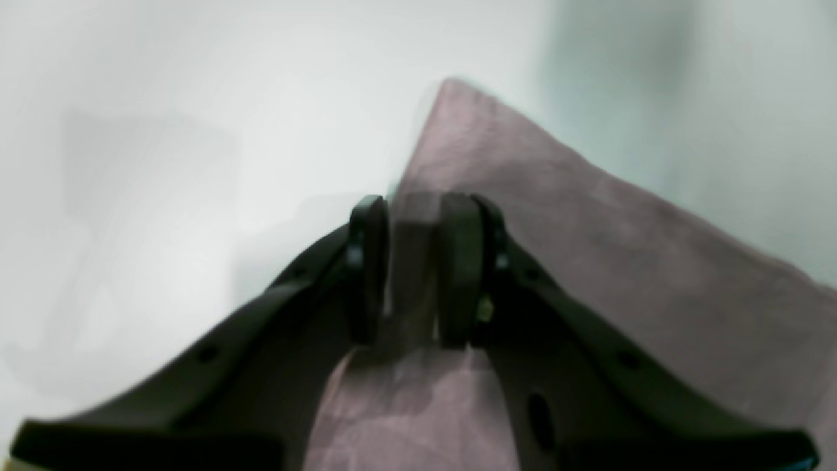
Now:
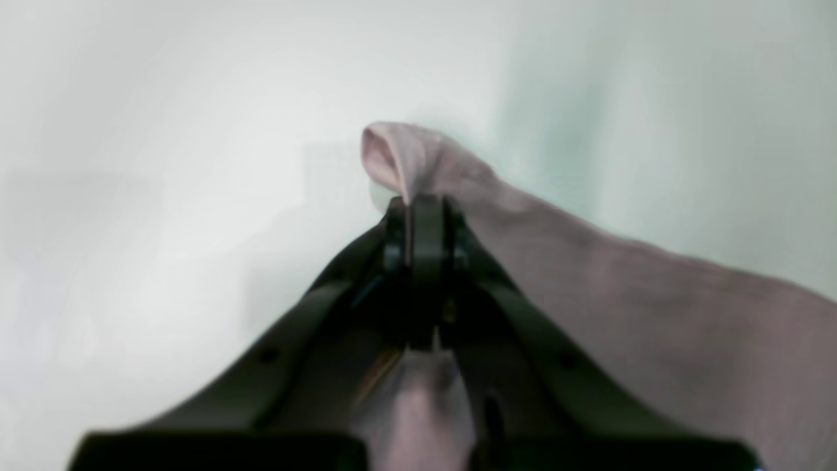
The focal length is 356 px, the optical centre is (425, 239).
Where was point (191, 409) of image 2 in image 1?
on the gripper
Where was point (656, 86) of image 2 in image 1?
[757, 44]
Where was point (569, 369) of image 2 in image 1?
on the gripper
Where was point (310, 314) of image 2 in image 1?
on the gripper
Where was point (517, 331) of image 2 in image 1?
on the gripper
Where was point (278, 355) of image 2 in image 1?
on the gripper
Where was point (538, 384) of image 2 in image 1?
on the gripper
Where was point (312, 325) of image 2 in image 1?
on the gripper
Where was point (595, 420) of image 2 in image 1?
on the gripper
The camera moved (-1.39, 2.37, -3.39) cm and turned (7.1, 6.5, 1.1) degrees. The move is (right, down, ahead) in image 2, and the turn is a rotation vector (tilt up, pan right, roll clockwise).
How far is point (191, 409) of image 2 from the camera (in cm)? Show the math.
In image 1: it moves with the camera, so can't triangulate
Depth by eye ≈ 5.2 cm
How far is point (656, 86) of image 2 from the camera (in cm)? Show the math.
In image 1: (757, 44)
Lens distortion: small
With the camera's turn undone = (757, 44) rotated by (-7.1, -6.5, -1.1) degrees = (671, 107)
Disparity in y = 107 - 86 = 21 px
Pixels from centre = 107 - 239 = -132 px
Depth = (focal length · move down - pixels from centre · move ahead) / disparity = (356 · 2.37 - (-132) · (-3.39)) / 21 = (843.72 - 447.48) / 21 = 396.24 / 21 = 18.9 cm
